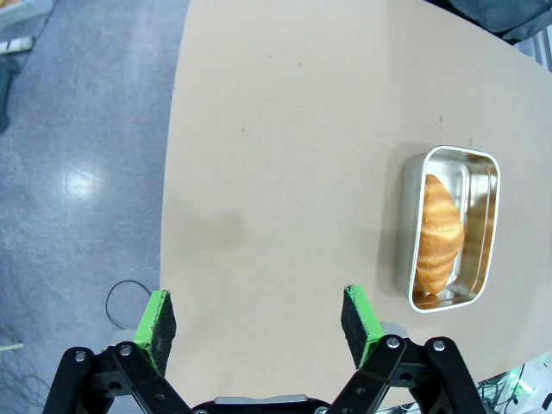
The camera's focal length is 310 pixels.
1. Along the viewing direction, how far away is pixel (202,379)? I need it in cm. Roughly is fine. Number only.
35
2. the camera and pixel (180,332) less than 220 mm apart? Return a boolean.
false
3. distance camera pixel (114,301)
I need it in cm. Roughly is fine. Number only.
121
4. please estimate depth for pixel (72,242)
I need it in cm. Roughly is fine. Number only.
115
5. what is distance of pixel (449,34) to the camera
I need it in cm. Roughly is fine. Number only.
33
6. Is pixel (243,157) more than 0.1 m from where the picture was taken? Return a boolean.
true
